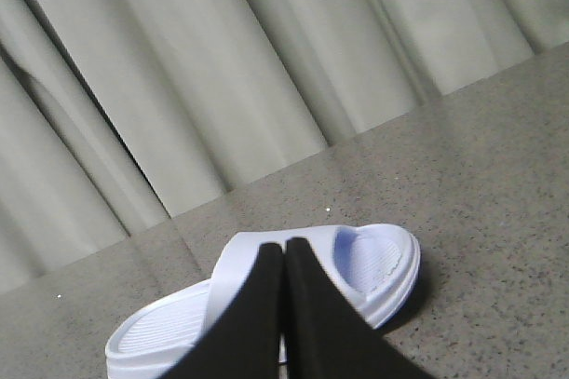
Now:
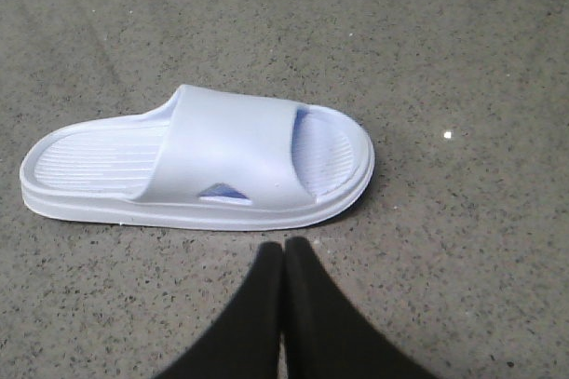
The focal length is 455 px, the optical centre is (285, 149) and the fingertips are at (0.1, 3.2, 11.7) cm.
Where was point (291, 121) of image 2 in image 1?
[334, 234]
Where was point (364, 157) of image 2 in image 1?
[407, 246]
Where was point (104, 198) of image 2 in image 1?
[172, 349]
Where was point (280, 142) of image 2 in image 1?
[322, 251]
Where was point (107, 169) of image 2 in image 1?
[179, 330]
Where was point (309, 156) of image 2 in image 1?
[362, 271]
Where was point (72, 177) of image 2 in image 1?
[149, 343]
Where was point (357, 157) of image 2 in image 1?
[401, 250]
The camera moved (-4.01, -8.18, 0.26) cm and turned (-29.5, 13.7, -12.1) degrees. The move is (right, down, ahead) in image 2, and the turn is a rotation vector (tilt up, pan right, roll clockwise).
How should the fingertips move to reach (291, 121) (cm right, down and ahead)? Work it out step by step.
Same point in image 1: (334, 234)
Lens distortion: small
Without the rotation = (334, 234) rotated by (29.5, -13.7, 12.1) degrees = (229, -10)
Parallax in y = -10 − 121 = -131 px
Pixels from centre = -10 − 149 = -159 px
Depth = (focal length × move down − pixels from centre × move ahead) / parallax = (455 × (-8.18) − (-159) × 0.26) / (-131) = (-3721.9 − (-41.34)) / (-131) = -3680.56 / (-131) = 28.1 cm
Right of the camera = (x − centre x) × depth / focal length = (291 − 285) × 28.1 / 455 = 0.4 cm
Down from the camera = (y − centre y) × depth / focal length = (121 − 149) × 28.1 / 455 = -1.7 cm
Offset = (right, down, depth) − fingertips = (0.4, -1.7, 28.1) − (0.1, 3.2, 11.7) = (0.3, -4.9, 16.4) cm
Is that point where the fingertips would close? no
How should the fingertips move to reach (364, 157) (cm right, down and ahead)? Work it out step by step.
Same point in image 1: (407, 246)
Lens distortion: small
Without the rotation = (407, 246) rotated by (29.5, -13.7, 12.1) degrees = (297, 19)
Parallax in y = 19 − 157 = -138 px
Pixels from centre = 19 − 149 = -130 px
Depth = (focal length × move down − pixels from centre × move ahead) / parallax = (455 × (-8.18) − (-130) × 0.26) / (-138) = (-3721.9 − (-33.8)) / (-138) = -3688.1 / (-138) = 26.7 cm
Right of the camera = (x − centre x) × depth / focal length = (364 − 285) × 26.7 / 455 = 4.6 cm
Down from the camera = (y − centre y) × depth / focal length = (157 − 149) × 26.7 / 455 = 0.5 cm
Offset = (right, down, depth) − fingertips = (4.6, 0.5, 26.7) − (0.1, 3.2, 11.7) = (4.5, -2.7, 15.0) cm
Is that point where the fingertips would close? no
